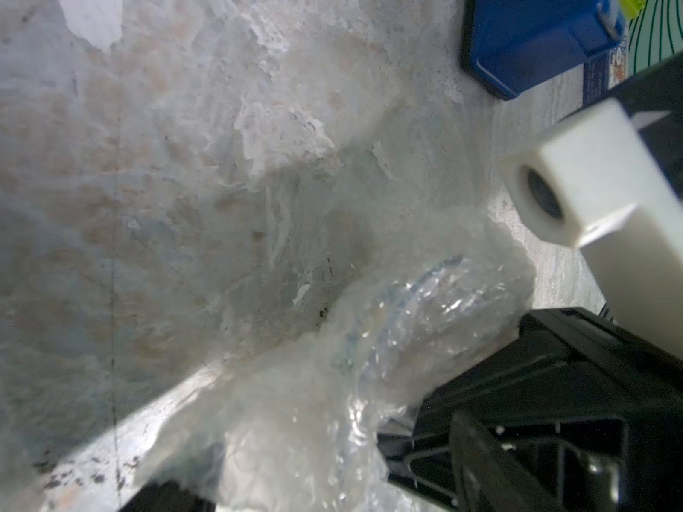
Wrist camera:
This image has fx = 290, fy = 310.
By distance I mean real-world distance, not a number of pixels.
What distance is there between the spot at [96, 424] and the spot at [144, 152]? Approximately 3.5in.
What depth does the camera see the spot at [144, 152] at? Estimated at 3.9in.
Please report the distance between the lens and the spot at [547, 69]. Roughly 7.2in.
Can you tell if the spot at [427, 484] is more than 6in away from the camera? nope
How long would a straight line from the spot at [46, 112] to the spot at [70, 394] be? Somewhere around 3.3in.
Looking at this photo, is the spot at [46, 112] or the spot at [165, 455] farther from where the picture was taken? The spot at [165, 455], I'd say.
what depth is the spot at [70, 394] at About 3.6in from the camera.
